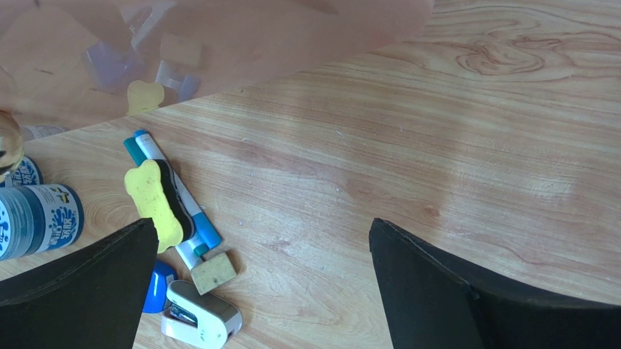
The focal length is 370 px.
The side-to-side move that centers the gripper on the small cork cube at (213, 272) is 3.8cm left.
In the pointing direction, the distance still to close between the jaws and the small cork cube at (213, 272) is 4.8cm.
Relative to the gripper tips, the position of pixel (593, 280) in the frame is lower.
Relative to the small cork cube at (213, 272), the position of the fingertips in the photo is higher.
